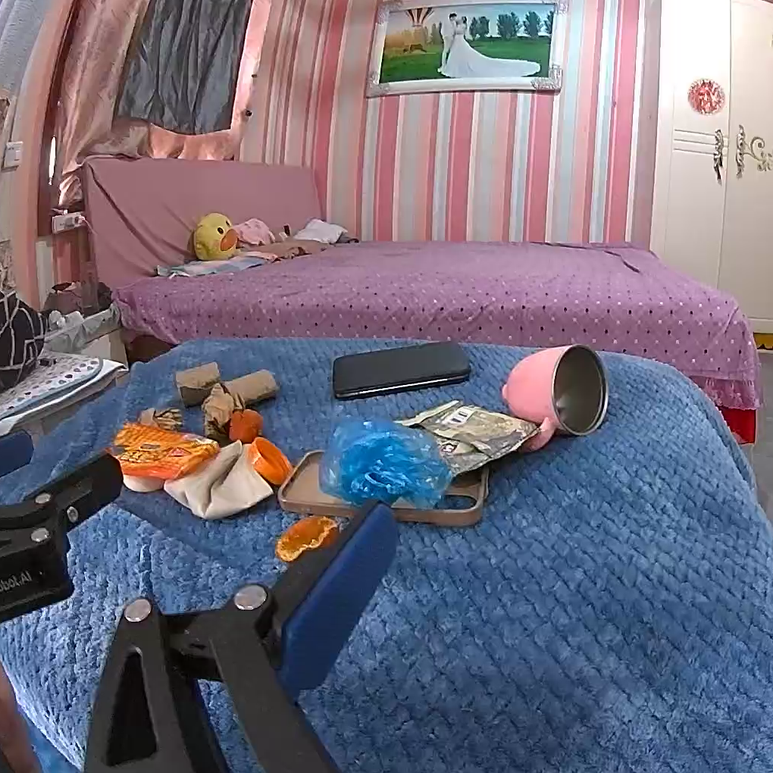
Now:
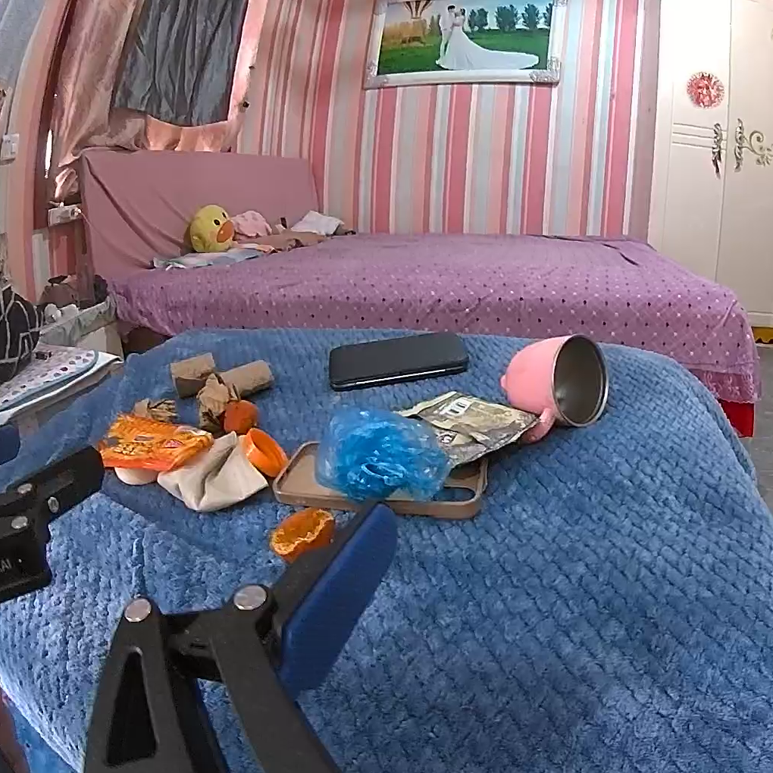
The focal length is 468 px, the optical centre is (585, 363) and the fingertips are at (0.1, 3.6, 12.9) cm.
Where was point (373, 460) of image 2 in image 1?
[376, 469]
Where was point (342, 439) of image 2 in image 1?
[346, 448]
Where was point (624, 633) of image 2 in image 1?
[620, 637]
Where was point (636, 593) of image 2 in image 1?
[632, 599]
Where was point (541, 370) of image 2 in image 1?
[542, 380]
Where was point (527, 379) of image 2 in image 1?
[527, 388]
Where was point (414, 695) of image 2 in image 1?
[415, 697]
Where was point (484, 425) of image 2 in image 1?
[485, 434]
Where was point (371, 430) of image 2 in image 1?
[374, 440]
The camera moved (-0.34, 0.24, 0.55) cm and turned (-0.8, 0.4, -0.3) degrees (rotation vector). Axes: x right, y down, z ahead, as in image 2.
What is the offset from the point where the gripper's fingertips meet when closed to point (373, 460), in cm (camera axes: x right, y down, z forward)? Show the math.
In image 1: (376, 469)
Lens distortion: too large to triangulate
Depth ~ 23.6 cm
Right of the camera ~ -11.7 cm
Down from the camera ~ 5.4 cm
Offset = (right, down, depth) - fingertips = (-11.7, 5.4, 23.6) - (0.1, 3.6, 12.9) = (-11.8, 1.8, 10.7) cm
Would the fingertips close on that exact spot? no
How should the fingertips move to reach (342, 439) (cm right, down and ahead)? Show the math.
In image 1: (346, 448)
Lens distortion: too large to triangulate
Depth ~ 23.5 cm
Right of the camera ~ -13.6 cm
Down from the camera ~ 4.3 cm
Offset = (right, down, depth) - fingertips = (-13.6, 4.3, 23.5) - (0.1, 3.6, 12.9) = (-13.7, 0.7, 10.6) cm
Would the fingertips close on that exact spot? no
